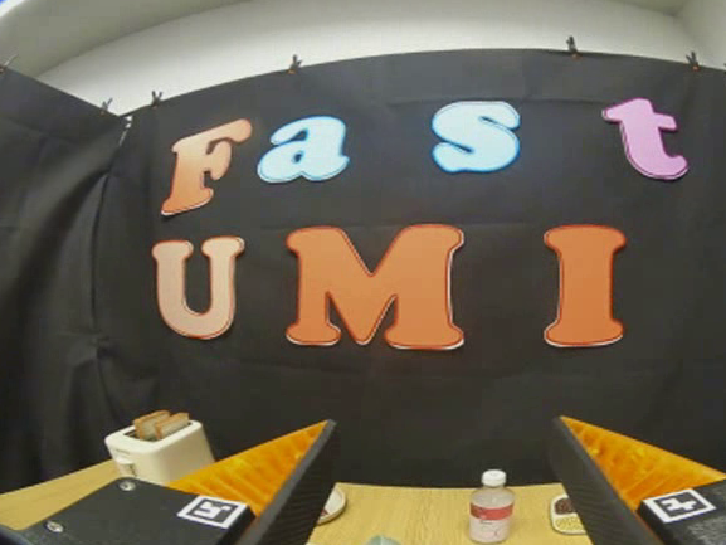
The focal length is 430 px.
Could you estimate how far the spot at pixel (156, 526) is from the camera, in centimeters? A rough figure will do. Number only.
7

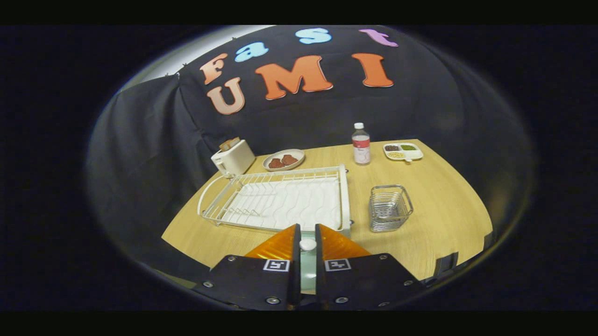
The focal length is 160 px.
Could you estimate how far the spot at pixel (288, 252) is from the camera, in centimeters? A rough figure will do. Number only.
10

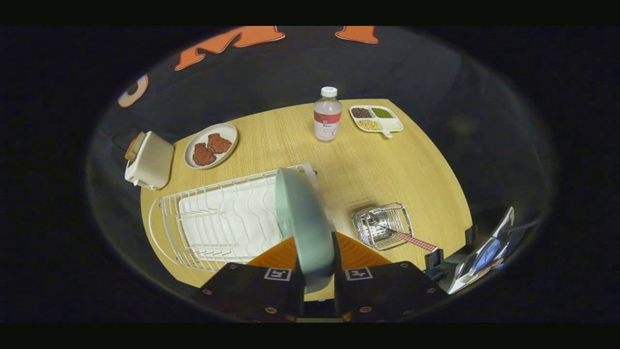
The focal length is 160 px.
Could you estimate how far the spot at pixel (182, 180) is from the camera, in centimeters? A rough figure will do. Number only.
39

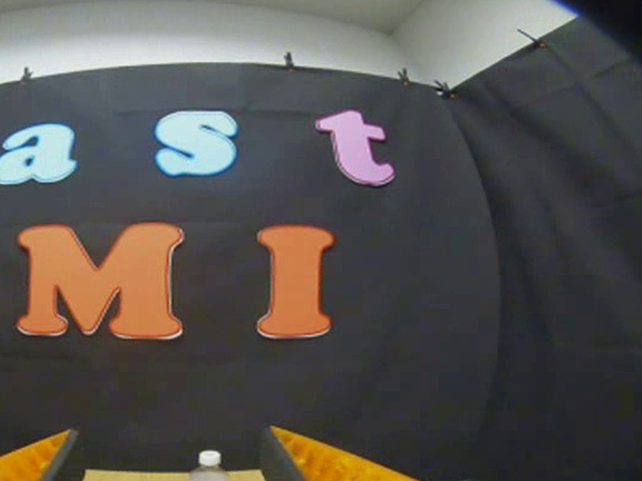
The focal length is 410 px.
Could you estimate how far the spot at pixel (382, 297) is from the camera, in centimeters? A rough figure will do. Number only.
74

